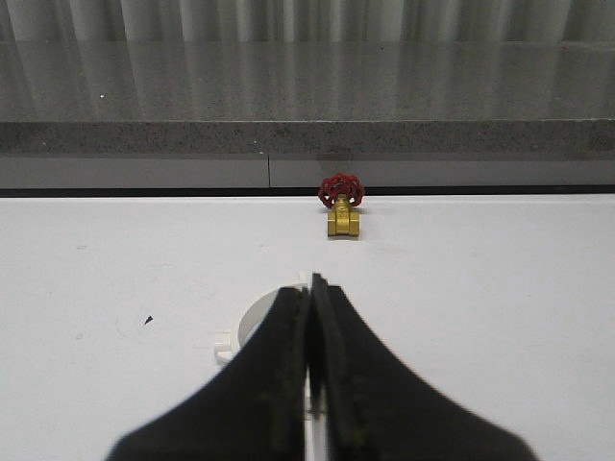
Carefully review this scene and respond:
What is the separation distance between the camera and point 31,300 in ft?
1.345

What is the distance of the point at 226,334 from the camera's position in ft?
1.161

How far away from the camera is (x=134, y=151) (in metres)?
0.560

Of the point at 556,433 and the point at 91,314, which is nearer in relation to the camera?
the point at 556,433

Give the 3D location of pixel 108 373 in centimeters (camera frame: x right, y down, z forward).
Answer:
(-14.1, 11.6, 33.6)

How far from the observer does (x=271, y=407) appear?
0.068m

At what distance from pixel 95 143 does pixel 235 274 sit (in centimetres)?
25.4

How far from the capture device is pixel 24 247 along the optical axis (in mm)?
486

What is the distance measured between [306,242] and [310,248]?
0.012 metres

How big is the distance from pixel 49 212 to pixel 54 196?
0.161 feet

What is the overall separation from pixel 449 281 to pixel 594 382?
0.134 meters

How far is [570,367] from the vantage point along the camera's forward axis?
0.335 metres

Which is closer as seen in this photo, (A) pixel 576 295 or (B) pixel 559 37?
(A) pixel 576 295

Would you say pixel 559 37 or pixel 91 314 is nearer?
pixel 91 314

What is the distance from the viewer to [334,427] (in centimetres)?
7.0

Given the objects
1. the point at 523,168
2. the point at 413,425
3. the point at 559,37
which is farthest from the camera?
the point at 559,37

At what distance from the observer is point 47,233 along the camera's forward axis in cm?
50.8

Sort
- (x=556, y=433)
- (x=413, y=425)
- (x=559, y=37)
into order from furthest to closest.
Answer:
(x=559, y=37), (x=556, y=433), (x=413, y=425)

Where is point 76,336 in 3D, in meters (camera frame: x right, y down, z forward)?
(-0.180, 0.099, 0.370)

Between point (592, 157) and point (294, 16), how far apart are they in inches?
26.57

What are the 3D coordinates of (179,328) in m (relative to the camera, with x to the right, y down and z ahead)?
(-0.102, 0.095, 0.376)

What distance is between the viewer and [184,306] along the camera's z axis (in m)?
0.399

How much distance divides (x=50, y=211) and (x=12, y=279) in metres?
0.135
